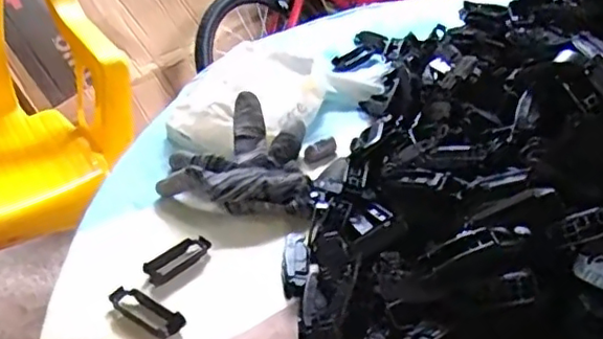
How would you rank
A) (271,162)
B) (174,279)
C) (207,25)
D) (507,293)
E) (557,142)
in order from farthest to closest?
(207,25)
(271,162)
(174,279)
(557,142)
(507,293)

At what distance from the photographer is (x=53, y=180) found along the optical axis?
1345 millimetres

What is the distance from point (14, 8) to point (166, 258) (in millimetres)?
1885

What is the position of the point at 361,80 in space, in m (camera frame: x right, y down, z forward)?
(0.061, -0.091, 0.655)

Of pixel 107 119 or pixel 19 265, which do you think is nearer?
pixel 107 119

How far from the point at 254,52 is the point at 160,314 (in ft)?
1.04

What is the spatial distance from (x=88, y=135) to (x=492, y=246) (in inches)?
43.15

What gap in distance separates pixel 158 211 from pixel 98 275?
2.53 inches

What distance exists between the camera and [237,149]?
524mm

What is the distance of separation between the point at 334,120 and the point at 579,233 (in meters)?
0.29

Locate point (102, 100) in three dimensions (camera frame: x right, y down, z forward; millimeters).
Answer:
(-393, -135, 1268)

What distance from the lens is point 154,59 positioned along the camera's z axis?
212.5 cm

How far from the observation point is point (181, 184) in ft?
1.64

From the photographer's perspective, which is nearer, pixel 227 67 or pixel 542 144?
pixel 542 144

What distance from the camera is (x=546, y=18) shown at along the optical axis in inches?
18.85

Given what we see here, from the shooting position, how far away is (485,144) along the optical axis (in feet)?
1.43

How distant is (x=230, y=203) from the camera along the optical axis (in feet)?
1.58

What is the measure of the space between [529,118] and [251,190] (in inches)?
7.94

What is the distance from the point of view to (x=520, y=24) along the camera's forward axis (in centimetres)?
50.7

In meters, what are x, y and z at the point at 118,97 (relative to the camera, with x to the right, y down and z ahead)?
(-0.358, -0.141, 1.263)

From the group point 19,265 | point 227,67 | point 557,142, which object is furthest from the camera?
point 19,265

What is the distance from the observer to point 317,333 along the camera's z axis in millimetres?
373
